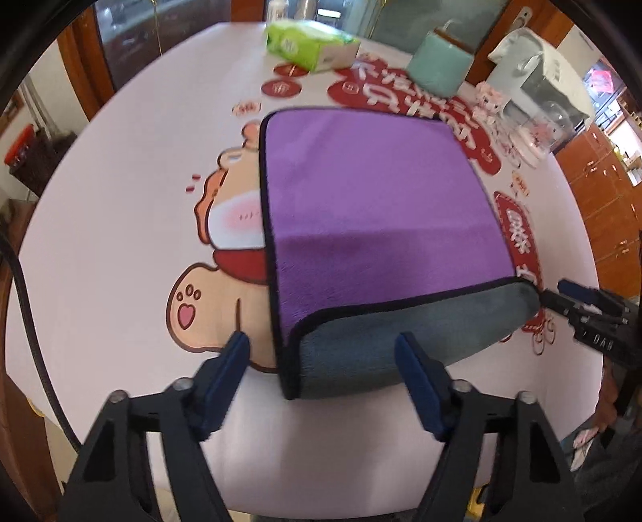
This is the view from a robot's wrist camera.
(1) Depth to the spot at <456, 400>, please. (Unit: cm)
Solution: 6.9
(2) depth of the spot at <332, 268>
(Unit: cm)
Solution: 19.7
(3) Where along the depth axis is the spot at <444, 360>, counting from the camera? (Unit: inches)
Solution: 6.8
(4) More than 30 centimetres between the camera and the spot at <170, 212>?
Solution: no
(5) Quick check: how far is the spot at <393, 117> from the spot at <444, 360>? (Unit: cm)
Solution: 30.8
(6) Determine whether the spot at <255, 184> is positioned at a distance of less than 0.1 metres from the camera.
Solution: no
